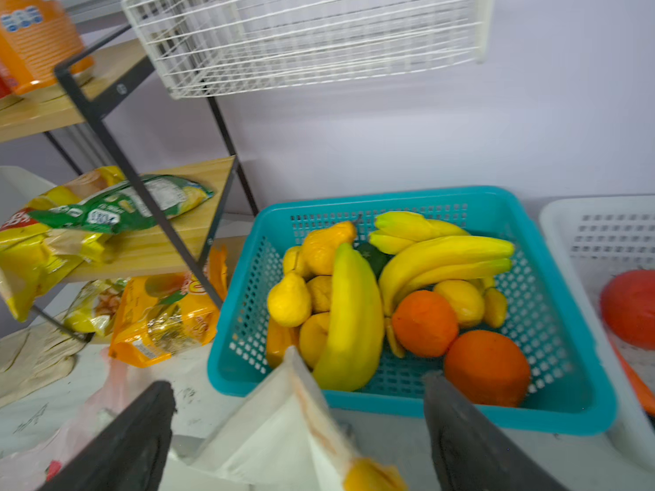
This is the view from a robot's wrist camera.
To bring the orange toy fruit at pixel (488, 370) and the gripper together by moving only the gripper, which way should it go in the camera view: right or left? Format: JSON
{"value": "right"}
To move the teal basket at pixel (569, 401) closer to the middle of the picture, which way would it have to go, left or right? Format: JSON
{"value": "left"}
With the gripper at the image centre, which of its sides is less likely to bump the orange toy fruit at pixel (488, 370), right or left? Format: JSON
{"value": "left"}
